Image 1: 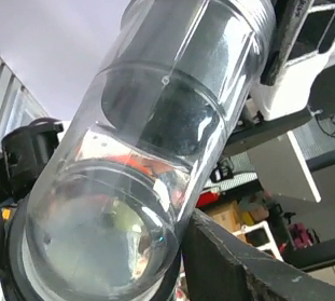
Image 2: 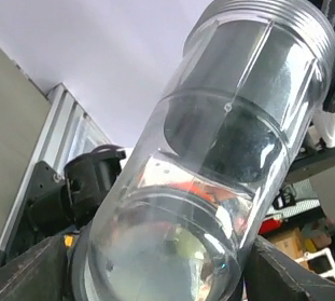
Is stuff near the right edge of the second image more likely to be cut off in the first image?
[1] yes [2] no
2
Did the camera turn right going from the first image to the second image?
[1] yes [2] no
2
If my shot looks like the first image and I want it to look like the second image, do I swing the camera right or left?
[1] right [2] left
2
